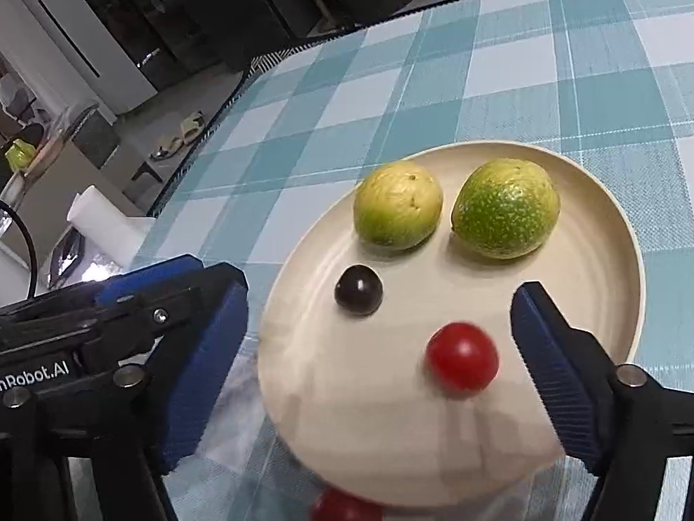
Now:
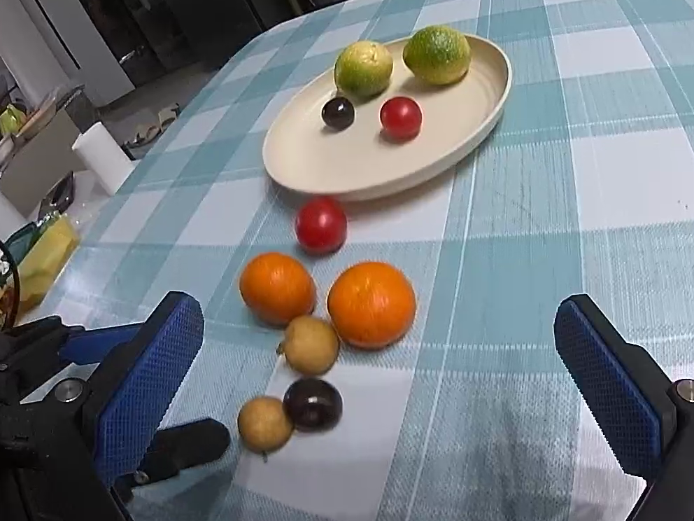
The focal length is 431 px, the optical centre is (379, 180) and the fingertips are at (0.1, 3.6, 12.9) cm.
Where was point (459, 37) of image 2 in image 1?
[540, 193]
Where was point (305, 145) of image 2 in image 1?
[315, 334]
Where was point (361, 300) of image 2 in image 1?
out of view
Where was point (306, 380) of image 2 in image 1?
out of view
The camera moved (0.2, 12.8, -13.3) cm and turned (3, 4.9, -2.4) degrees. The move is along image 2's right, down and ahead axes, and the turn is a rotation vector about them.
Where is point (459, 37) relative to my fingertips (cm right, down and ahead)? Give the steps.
In image 1: (540, 193)
Lens distortion: small
With the camera's turn undone = (540, 193) rotated by (-3, -4.9, 2.4) degrees = (499, 221)
Shift in y = 221 - 37 = 184 px
Pixels from centre = 221 - 180 = 41 px
Depth = (focal length * move down - pixels from centre * move ahead) / shift = (431 * 12.8 - 41 * (-13.3)) / 184 = (5516.8 - (-545.3)) / 184 = 6062.1 / 184 = 32.9 cm
Right of the camera ~ 6.5 cm
Down from the camera ~ -11.5 cm
From the fingertips = (right, down, depth) - fingertips = (6.5, -11.5, 32.9) - (0.1, 3.6, 12.9) = (6.4, -15.1, 20.0) cm
Between the fingers? no
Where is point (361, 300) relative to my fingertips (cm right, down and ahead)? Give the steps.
In image 1: out of view, so can't triangulate
Depth ~ 19.3 cm
Right of the camera = (x - centre x) * depth / focal length = (361 - 379) * 19.3 / 431 = -0.8 cm
Down from the camera = (y - centre y) * depth / focal length = (300 - 180) * 19.3 / 431 = 5.4 cm
From the fingertips = (right, down, depth) - fingertips = (-0.8, 5.4, 19.3) - (0.1, 3.6, 12.9) = (-0.9, 1.8, 6.4) cm
Between the fingers? no
